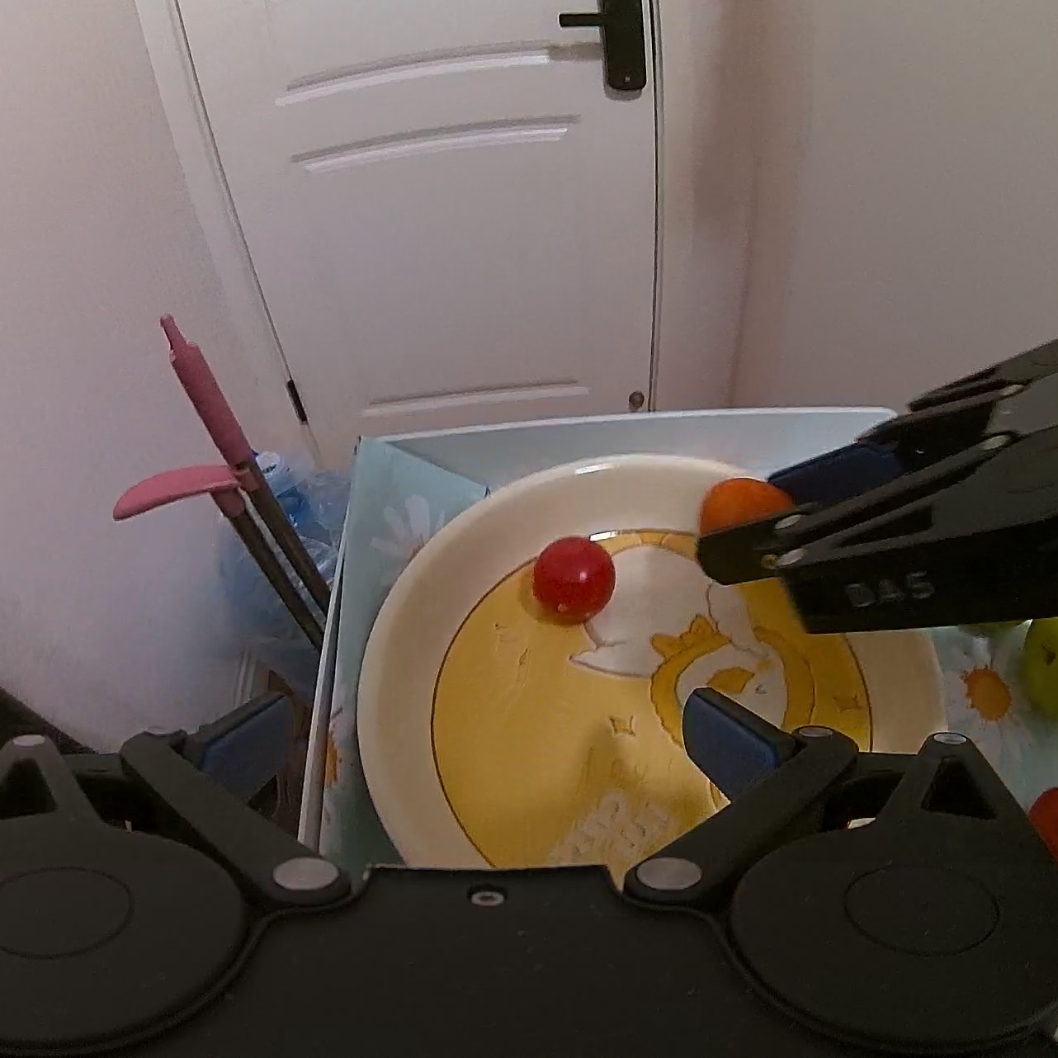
1. So how far away from us is the red round fruit @ column 571, row 571 in this picture? Measure in m.
0.223
2. Could you tell me the width of the red round fruit @ column 571, row 571? Measure in m.
0.031
3. What's the depth to the orange fruit @ column 759, row 497? Measure in m.
0.197
